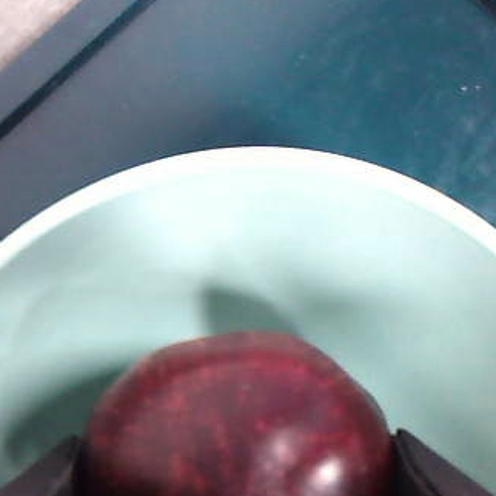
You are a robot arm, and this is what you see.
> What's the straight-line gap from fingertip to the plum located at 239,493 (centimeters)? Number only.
2.1
